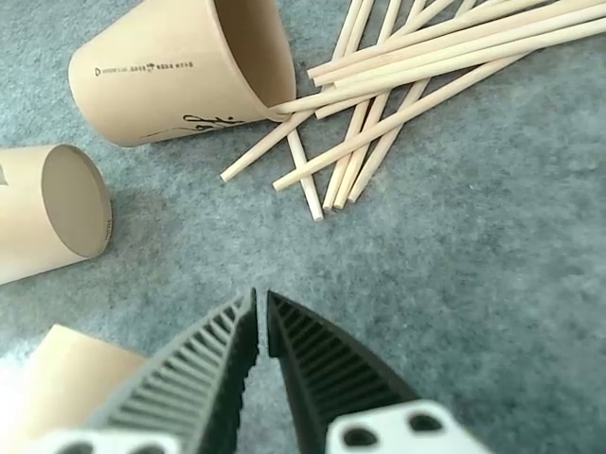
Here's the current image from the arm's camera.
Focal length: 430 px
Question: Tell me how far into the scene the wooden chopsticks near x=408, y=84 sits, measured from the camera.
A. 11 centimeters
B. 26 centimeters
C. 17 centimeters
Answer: C.

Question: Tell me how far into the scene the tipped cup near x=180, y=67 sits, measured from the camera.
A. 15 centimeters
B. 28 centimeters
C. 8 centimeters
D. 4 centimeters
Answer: A.

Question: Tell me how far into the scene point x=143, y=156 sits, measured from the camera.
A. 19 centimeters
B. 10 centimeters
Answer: A.

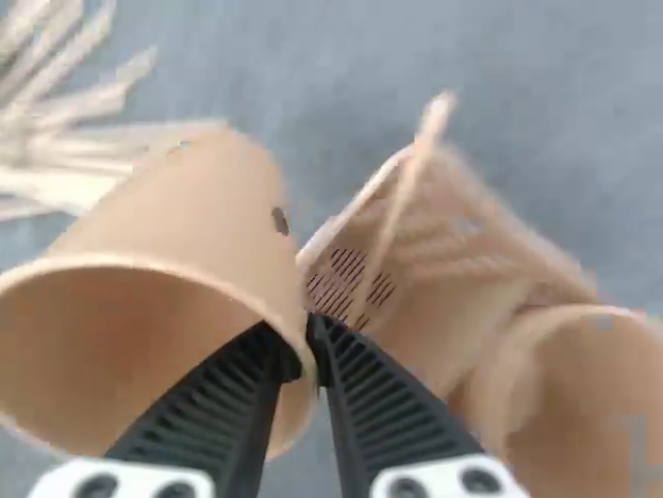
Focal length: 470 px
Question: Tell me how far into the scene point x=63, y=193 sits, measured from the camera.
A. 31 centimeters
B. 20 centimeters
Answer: A.

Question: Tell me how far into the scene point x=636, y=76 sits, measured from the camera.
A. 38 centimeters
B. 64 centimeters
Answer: A.

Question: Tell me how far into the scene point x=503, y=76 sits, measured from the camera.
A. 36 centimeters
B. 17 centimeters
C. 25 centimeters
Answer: A.

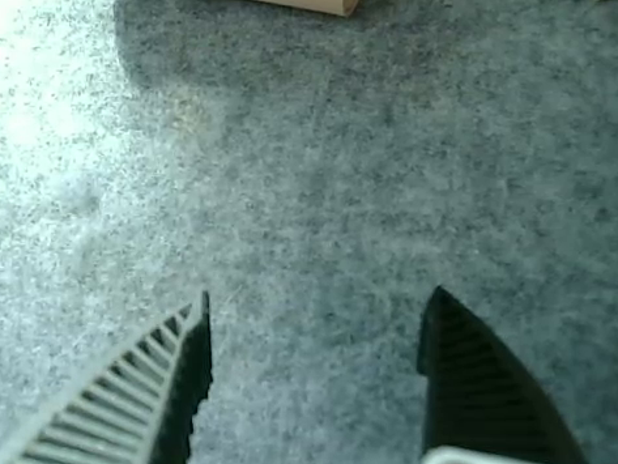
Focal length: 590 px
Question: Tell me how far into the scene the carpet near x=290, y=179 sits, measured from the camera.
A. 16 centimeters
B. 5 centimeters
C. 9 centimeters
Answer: A.

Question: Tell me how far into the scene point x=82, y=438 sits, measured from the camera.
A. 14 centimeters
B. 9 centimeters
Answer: B.

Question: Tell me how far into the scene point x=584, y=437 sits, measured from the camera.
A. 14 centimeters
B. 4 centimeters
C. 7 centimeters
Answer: A.

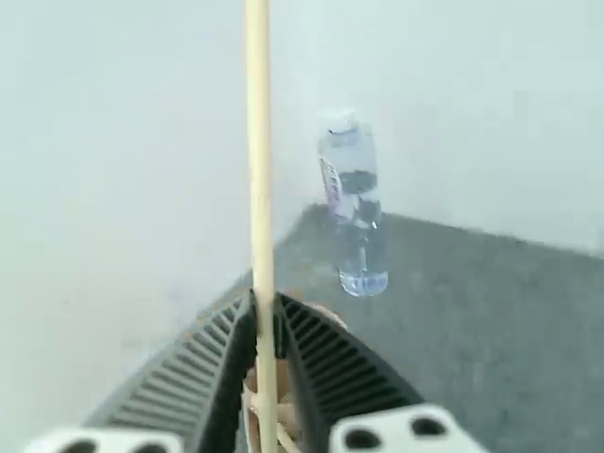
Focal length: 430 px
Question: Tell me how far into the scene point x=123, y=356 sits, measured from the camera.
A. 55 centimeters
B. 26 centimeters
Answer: A.

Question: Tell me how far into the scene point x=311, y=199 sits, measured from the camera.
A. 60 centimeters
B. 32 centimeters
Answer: A.

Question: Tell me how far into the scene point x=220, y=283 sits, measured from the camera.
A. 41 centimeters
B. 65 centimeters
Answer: B.

